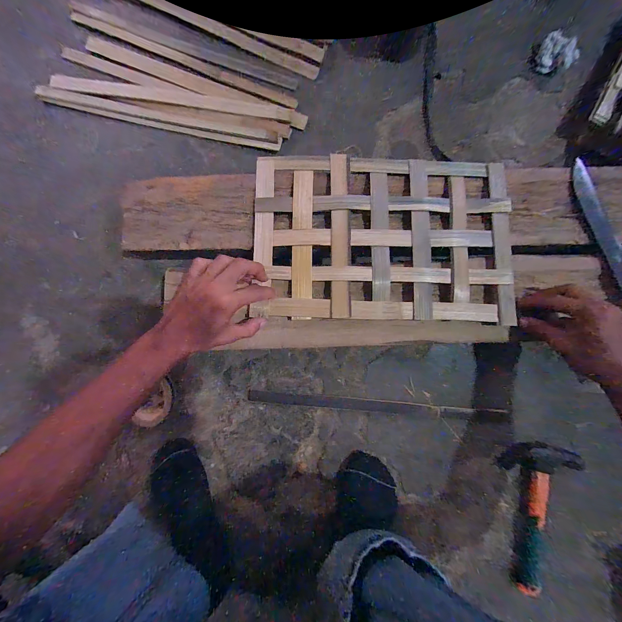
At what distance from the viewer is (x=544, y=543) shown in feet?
1.30

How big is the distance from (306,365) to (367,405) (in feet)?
0.39

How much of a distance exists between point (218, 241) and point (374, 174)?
0.792ft

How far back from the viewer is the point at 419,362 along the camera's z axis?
1.358 ft

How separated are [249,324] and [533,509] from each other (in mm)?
505

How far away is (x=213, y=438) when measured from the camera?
426 mm

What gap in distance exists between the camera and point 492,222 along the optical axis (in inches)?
14.29

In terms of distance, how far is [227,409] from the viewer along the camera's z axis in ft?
1.40

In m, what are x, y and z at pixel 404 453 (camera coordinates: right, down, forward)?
(0.149, 0.227, 0.420)

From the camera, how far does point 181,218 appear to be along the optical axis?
1.257 feet

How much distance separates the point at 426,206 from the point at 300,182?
178mm

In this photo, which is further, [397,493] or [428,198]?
[397,493]

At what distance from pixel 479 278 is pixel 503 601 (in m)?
0.49

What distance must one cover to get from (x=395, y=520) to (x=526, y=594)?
22.0 centimetres

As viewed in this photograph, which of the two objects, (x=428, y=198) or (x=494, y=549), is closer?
(x=428, y=198)

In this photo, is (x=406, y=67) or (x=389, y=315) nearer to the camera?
(x=389, y=315)

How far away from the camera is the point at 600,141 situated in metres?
0.38

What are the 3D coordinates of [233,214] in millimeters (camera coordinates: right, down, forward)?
(-113, -141, 386)

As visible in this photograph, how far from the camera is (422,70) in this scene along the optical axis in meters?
0.42

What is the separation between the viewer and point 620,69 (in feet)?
1.26

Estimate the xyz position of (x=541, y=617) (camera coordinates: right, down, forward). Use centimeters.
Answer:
(33.9, 45.1, 38.7)
